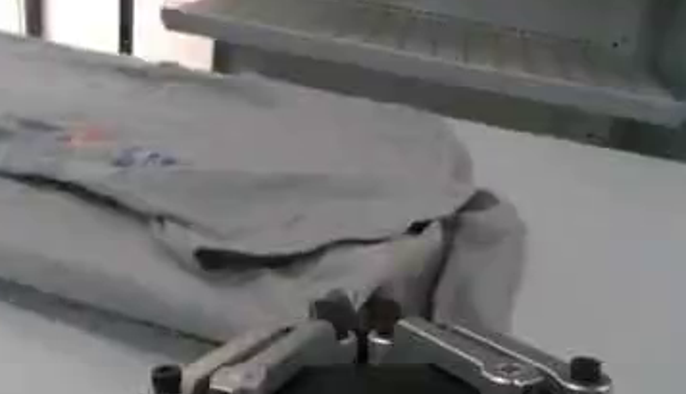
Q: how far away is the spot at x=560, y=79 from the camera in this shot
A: 102.0 centimetres
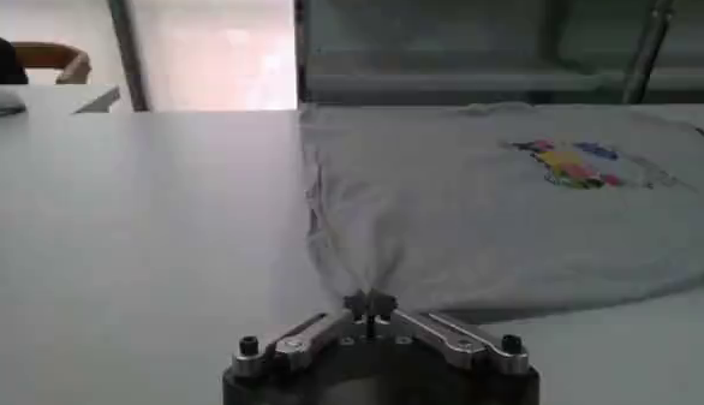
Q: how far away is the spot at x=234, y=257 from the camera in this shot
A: 29.3 centimetres
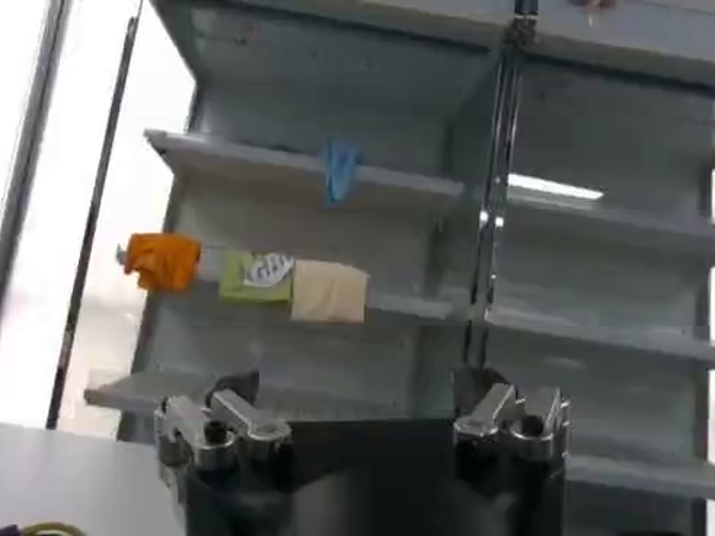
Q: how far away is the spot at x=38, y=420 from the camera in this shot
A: 175.5 centimetres
